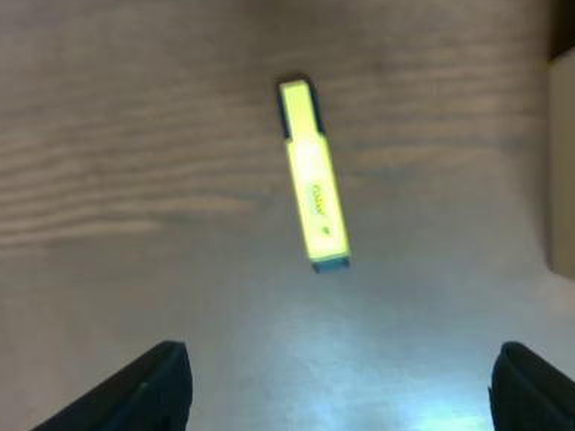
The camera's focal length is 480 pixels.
* **pixel (61, 2) depth (from camera) (mm):** 322
* **pixel (532, 119) camera distance (mm):** 293
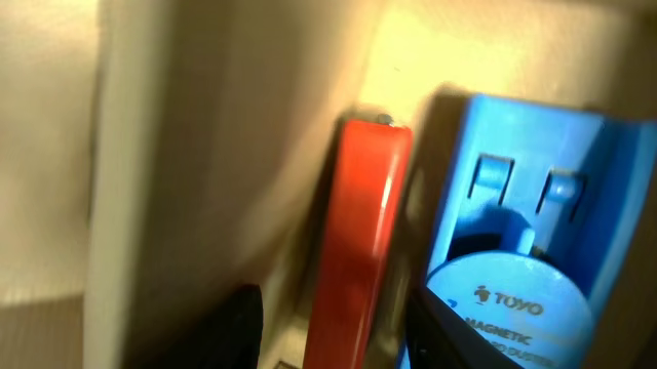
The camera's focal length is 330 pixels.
* **pixel (391, 171) depth (from camera) (mm):** 102
* **pixel (448, 254) camera distance (mm):** 118
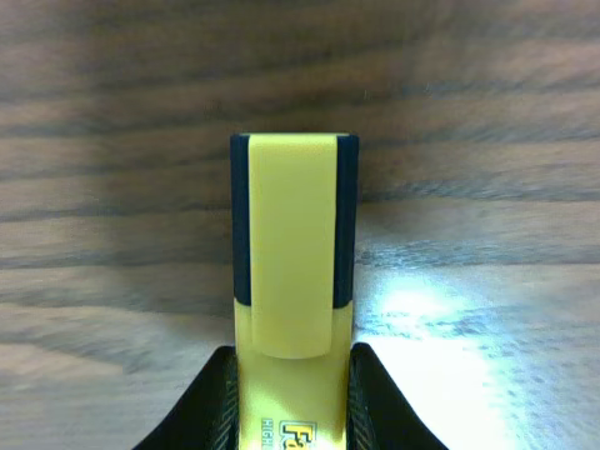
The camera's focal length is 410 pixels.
* **pixel (146, 261) depth (from camera) (mm):** 100
* **pixel (398, 111) camera distance (mm):** 87
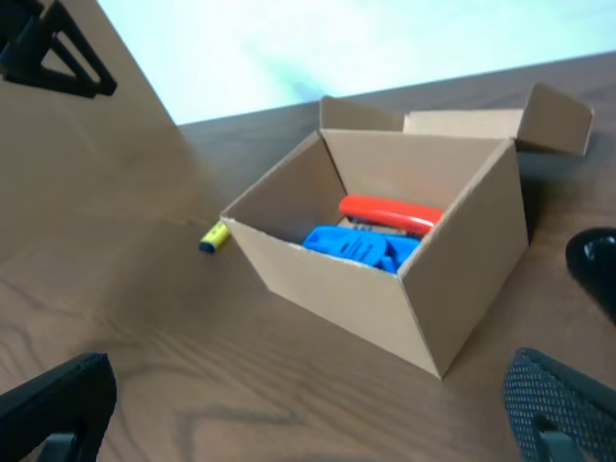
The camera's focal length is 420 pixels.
* **pixel (565, 112) depth (from camera) (mm):** 302
* **pixel (380, 435) camera distance (mm):** 261
